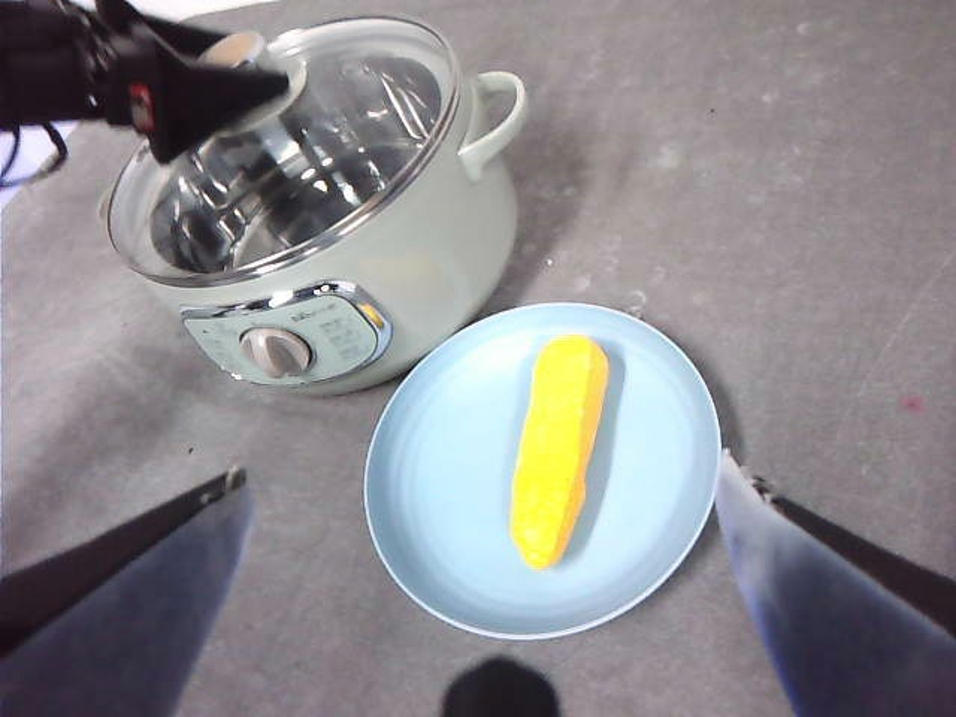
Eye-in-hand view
Q1. Provide the 3D position vector of the corn in the camera's frame, axes x right, y down, z forward, in inches.
A1. [1.4, 1.9, 13.8]

